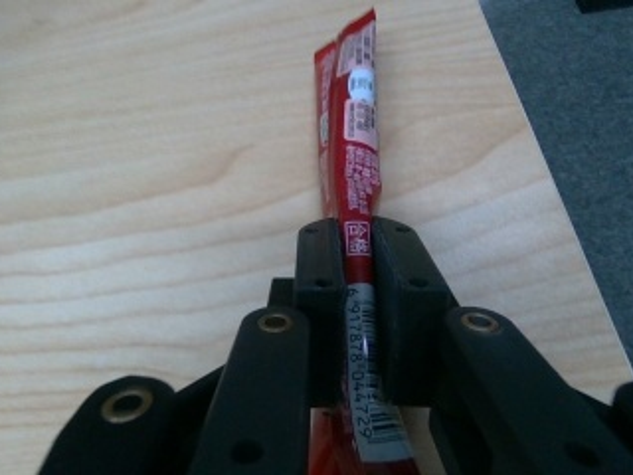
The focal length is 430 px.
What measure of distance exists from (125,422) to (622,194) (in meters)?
0.975

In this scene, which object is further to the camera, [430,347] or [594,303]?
[594,303]

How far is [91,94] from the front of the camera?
170mm

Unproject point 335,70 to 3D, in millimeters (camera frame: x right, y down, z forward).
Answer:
(6, -52, 133)

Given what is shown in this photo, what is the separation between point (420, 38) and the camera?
160mm

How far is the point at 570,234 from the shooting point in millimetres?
116

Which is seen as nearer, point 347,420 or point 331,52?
point 347,420

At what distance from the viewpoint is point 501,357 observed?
0.063m

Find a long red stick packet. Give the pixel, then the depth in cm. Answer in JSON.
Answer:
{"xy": [353, 127], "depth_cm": 11.2}

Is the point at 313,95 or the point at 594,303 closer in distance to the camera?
the point at 594,303

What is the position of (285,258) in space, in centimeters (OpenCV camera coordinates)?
(-0.9, 0.6, 12.4)

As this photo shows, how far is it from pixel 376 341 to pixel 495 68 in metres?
0.112

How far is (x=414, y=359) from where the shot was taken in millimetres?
76

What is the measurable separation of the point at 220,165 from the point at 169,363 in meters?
0.065

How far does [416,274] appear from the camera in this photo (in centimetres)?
7.8

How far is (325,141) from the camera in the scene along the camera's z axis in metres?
0.126

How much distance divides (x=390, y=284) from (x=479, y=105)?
90 mm

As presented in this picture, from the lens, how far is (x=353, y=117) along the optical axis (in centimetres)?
11.4
